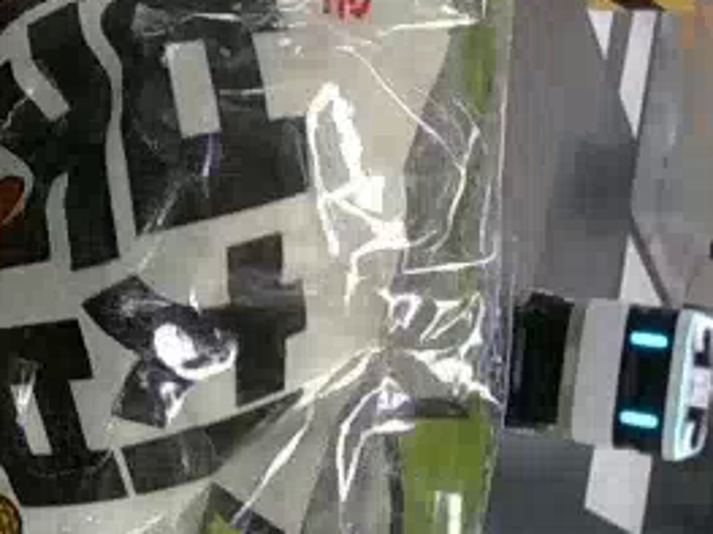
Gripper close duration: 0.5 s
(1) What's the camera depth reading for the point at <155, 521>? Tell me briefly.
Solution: Depth: 132 mm.
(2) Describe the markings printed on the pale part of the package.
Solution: It has large, bold black characters printed on it.
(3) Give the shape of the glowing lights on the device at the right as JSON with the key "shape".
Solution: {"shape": "short rounded bar"}
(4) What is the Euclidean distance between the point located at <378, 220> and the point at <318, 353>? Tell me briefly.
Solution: It comes to 18 mm.
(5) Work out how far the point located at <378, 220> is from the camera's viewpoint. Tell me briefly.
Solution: About 132 mm from the camera.
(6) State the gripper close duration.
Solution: The gripper close duration is 0.5 s.
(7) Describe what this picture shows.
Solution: A close-up of a shiny, crinkled plastic package with large black lettering and green patches, next to a white and black device with glowing cyan lights on the right.
